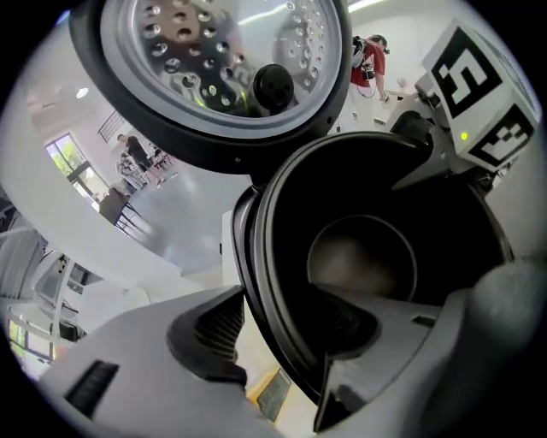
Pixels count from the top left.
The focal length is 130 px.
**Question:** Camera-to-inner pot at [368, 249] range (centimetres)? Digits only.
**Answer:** 16.9

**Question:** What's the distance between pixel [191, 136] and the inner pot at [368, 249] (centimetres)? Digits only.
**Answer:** 25.0

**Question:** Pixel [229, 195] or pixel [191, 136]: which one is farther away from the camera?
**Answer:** pixel [229, 195]

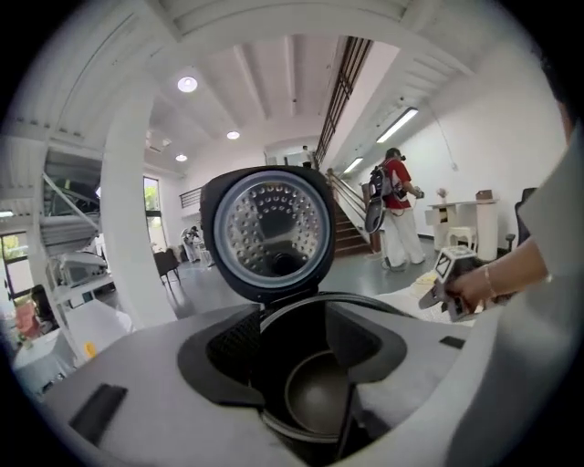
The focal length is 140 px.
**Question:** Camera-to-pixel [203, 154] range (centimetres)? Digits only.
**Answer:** 510.3

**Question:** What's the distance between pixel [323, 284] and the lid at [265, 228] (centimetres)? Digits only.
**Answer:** 168.7

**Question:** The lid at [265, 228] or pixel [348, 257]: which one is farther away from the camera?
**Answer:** pixel [348, 257]

